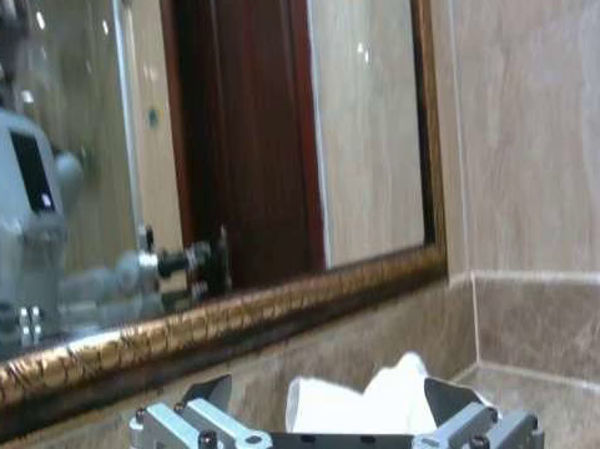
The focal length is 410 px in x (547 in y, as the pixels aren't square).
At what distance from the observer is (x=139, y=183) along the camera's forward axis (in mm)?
1808

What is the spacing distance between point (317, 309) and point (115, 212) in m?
1.96

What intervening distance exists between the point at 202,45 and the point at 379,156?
96.7cm

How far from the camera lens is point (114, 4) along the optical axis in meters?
1.91

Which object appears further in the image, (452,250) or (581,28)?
(452,250)

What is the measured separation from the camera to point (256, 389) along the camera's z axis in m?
0.42

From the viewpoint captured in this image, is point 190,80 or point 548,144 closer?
point 548,144

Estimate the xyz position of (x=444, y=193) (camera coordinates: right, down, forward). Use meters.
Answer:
(0.226, -0.035, 0.637)

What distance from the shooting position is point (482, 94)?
27.32 inches

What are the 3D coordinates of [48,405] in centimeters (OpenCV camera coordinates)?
(-18.5, 10.0, 29.9)

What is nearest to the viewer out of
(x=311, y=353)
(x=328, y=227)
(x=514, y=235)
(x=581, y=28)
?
(x=311, y=353)

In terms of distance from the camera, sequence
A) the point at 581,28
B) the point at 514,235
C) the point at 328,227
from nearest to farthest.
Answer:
the point at 581,28 < the point at 514,235 < the point at 328,227

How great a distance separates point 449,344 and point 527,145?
0.872 ft

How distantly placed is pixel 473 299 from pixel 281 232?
26.72 inches

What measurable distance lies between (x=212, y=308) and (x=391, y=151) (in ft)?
1.83

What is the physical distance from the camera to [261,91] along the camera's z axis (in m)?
1.32

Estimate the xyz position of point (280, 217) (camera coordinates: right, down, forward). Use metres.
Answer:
(-0.061, -0.015, 1.272)

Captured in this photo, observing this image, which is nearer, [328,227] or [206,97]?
[328,227]

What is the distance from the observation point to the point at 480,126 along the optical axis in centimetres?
69.8

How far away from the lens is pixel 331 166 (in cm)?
95.4

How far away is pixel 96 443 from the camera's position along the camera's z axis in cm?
32.5

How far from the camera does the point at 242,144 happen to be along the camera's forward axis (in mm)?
1423

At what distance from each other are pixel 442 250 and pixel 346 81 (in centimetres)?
40.4
